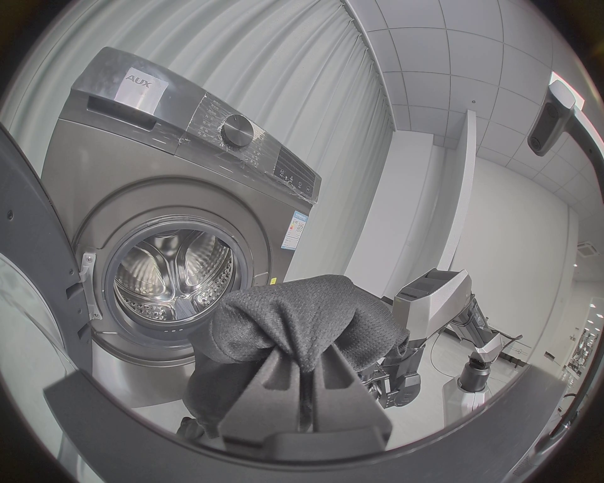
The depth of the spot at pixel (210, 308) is 42.7 cm.
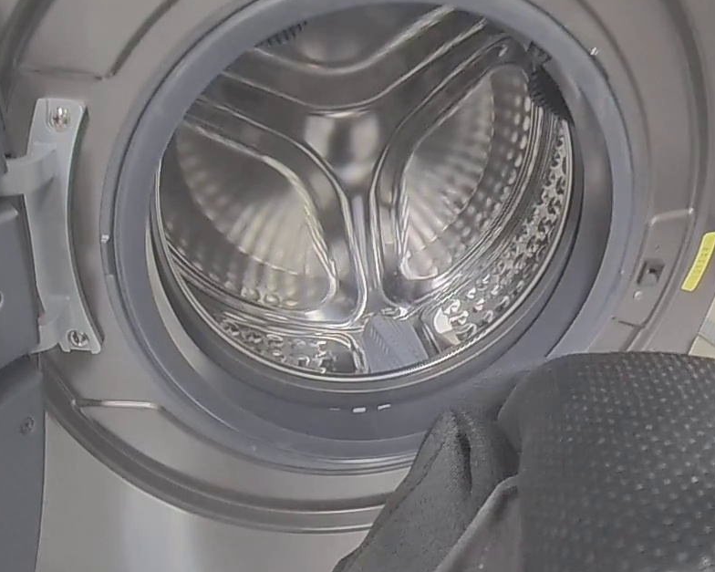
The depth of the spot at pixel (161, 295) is 28.9 cm.
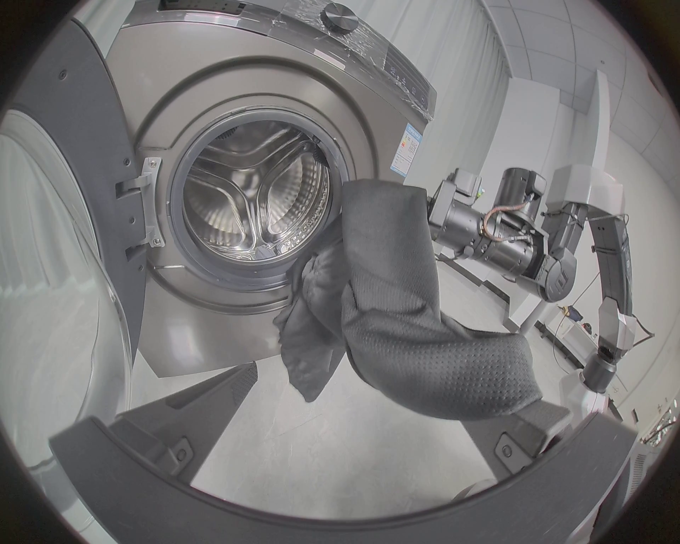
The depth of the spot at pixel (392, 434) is 43.1 cm.
